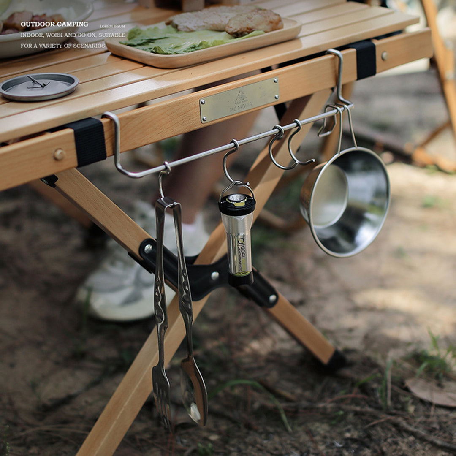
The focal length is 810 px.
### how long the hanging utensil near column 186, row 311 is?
roughly 27.0 cm

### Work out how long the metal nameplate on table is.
roughly 8.4 cm

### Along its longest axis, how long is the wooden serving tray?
roughly 20.0 cm

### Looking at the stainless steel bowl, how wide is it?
roughly 10.7 cm

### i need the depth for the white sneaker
roughly 125.9 cm

